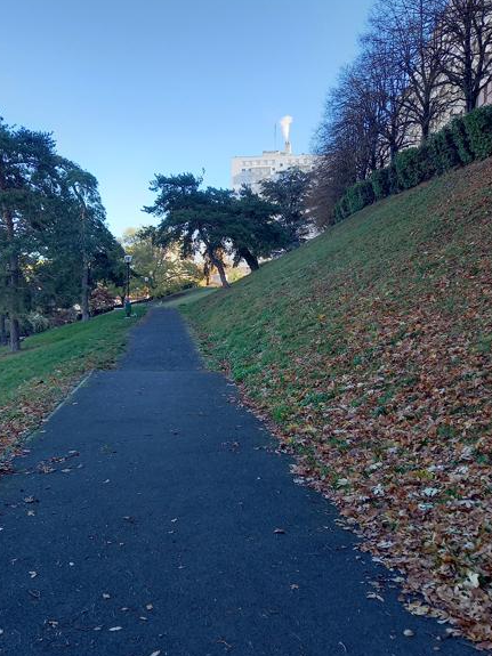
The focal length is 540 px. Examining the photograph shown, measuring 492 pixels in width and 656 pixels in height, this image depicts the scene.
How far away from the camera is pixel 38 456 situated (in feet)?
22.3

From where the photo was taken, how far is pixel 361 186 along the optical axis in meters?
31.1

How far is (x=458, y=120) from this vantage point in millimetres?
20095

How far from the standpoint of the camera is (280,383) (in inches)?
373

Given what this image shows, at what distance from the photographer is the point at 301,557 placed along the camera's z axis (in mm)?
4092

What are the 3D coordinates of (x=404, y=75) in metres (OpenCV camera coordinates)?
(7.09, -11.29, 23.86)

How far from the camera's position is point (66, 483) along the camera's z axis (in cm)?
584

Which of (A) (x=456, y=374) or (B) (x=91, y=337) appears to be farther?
(B) (x=91, y=337)

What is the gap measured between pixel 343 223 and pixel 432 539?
1113 inches

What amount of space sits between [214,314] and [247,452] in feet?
61.4

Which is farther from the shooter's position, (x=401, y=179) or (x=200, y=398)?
(x=401, y=179)

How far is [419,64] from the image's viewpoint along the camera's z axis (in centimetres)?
2055

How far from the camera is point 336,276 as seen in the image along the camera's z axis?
16.3 metres

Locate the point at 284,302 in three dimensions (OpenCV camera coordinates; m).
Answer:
(1.20, -0.78, 16.58)

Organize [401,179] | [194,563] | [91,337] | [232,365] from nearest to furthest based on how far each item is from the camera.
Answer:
[194,563] → [232,365] → [91,337] → [401,179]

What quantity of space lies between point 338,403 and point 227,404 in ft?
7.47

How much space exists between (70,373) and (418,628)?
11372mm

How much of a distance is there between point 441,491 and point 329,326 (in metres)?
6.80

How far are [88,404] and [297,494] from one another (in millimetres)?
5440

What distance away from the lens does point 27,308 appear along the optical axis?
82.8 feet

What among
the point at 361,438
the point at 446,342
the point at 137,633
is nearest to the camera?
the point at 137,633

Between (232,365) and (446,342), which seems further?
(232,365)

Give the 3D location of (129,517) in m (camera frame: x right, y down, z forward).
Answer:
(-1.06, 1.72, 4.91)
